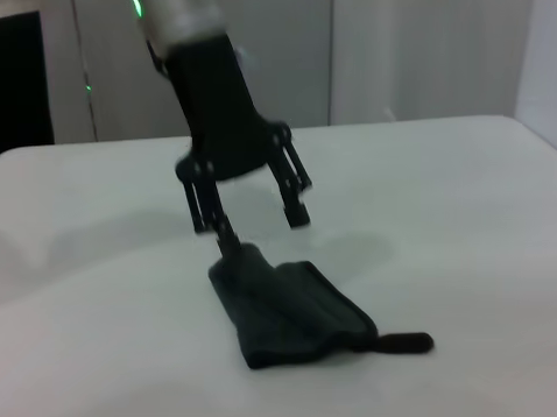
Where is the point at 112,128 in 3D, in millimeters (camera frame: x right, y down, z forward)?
(-480, -230, 2055)

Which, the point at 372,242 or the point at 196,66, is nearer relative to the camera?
the point at 196,66

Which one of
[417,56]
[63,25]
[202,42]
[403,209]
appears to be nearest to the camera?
[202,42]

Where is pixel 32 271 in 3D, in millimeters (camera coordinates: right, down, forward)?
(-193, 50, 556)

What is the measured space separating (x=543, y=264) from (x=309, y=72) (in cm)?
152.9

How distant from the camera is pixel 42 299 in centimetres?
52.4

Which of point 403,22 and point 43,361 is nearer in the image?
point 43,361

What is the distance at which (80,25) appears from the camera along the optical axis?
1896 millimetres

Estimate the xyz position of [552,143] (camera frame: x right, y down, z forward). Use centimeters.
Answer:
(29.6, -6.9, 76.9)

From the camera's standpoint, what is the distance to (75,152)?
0.75m

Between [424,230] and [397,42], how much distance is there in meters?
1.03

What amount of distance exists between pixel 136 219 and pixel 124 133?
148.9 cm

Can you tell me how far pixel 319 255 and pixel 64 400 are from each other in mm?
234

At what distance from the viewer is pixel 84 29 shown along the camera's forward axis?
190.2cm

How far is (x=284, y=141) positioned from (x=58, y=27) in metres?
1.60

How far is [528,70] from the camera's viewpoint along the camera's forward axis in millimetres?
804

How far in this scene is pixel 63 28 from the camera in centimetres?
190.2

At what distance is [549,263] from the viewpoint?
0.57 meters

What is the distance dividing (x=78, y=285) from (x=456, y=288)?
289 millimetres

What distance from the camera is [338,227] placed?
61.8 centimetres

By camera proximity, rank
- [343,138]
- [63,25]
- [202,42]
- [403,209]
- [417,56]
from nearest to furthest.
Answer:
1. [202,42]
2. [403,209]
3. [343,138]
4. [417,56]
5. [63,25]

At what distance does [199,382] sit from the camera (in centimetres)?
44.8

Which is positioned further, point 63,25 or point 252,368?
point 63,25
